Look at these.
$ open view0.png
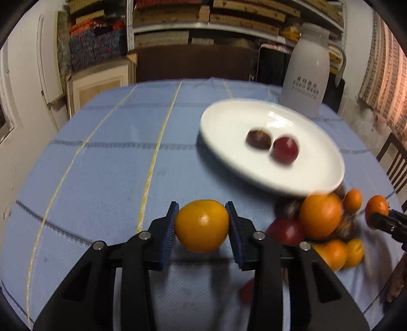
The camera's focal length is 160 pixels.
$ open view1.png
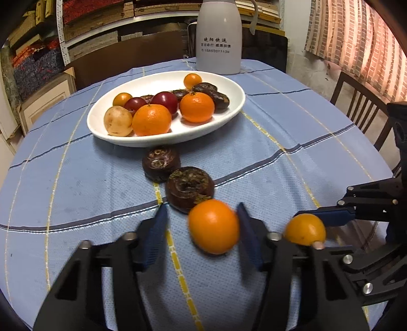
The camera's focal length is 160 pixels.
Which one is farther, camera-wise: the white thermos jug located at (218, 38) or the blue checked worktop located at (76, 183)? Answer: white thermos jug
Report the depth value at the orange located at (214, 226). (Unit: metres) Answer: 0.095
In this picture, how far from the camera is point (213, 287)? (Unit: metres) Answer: 0.092
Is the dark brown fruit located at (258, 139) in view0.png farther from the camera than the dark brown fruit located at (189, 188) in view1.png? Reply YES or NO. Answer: YES
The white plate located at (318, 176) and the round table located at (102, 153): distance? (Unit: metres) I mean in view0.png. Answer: 0.355
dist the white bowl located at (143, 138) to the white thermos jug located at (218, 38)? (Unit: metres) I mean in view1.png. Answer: 0.370
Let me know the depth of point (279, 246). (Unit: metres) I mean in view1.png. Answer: 0.066
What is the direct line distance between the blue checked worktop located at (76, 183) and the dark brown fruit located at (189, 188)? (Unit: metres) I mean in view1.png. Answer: 0.154
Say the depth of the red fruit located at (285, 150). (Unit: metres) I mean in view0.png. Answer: 0.192
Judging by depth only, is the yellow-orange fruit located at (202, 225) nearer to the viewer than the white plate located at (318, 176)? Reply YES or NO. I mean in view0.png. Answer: YES
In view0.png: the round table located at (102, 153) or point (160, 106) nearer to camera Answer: round table located at (102, 153)
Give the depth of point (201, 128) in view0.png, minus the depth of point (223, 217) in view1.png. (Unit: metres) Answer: 0.112
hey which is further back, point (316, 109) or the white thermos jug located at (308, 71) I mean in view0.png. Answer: point (316, 109)
